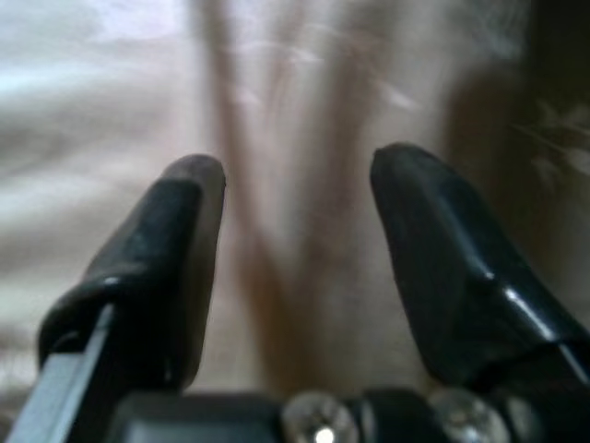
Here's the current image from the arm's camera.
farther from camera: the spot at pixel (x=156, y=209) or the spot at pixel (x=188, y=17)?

Between the spot at pixel (x=156, y=209) and the spot at pixel (x=188, y=17), the object deeper in the scene is the spot at pixel (x=188, y=17).

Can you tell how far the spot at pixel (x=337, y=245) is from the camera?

In this image, the depth of the spot at pixel (x=337, y=245) is roughly 11 cm.

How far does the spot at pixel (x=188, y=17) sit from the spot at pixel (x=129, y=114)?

In the real scene, the spot at pixel (x=129, y=114) and the spot at pixel (x=188, y=17) are separated by 4 cm, point to point.

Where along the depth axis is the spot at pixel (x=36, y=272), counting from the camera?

The distance between the camera and the spot at pixel (x=36, y=272) comes out to 12 cm.

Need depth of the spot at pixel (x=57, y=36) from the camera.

In camera coordinates, the spot at pixel (x=57, y=36) has a depth of 13 cm.

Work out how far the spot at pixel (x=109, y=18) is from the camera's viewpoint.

In this image, the depth of the spot at pixel (x=109, y=18) is roughly 13 cm.

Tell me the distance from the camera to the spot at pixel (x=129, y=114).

Measured from the camera, the spot at pixel (x=129, y=114) is 13 cm away.

